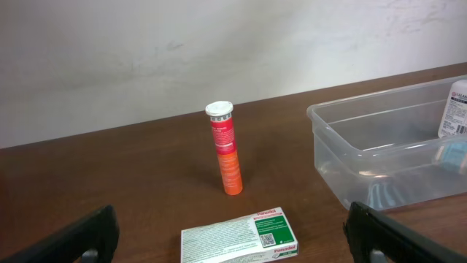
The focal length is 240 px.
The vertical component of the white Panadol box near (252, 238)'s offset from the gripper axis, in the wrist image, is 14 centimeters down.
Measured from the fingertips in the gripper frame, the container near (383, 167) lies 16 centimeters to the right, 7 centimeters down and 13 centimeters forward.
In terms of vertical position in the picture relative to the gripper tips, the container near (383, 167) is further up.
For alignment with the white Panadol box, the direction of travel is right.
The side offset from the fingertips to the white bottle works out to 33 centimeters to the right.
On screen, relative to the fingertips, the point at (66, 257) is lower.
